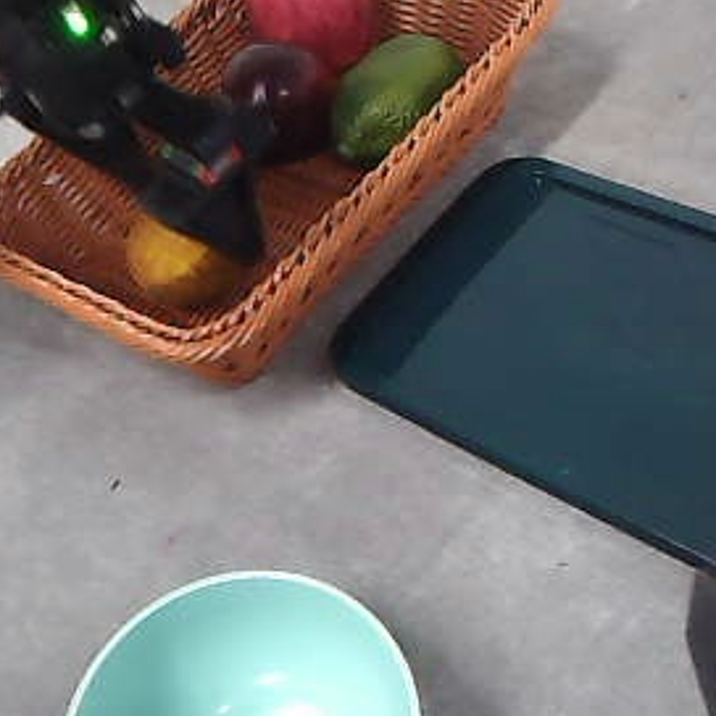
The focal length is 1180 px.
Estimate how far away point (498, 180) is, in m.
0.60
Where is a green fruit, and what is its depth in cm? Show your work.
Pixel: (404, 75)
Edges: (336, 144), (440, 40)
Span in the image = √((440 - 336)² + (144 - 40)²) = 147 px
Physical span ≈ 7.3 cm
Depth = focal length × physical span / span in the image = 1180 × 7.3 / 147 = 58.6 cm
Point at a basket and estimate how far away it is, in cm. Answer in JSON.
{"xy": [48, 222], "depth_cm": 61.7}
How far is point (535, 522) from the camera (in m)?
0.47
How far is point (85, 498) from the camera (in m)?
0.53
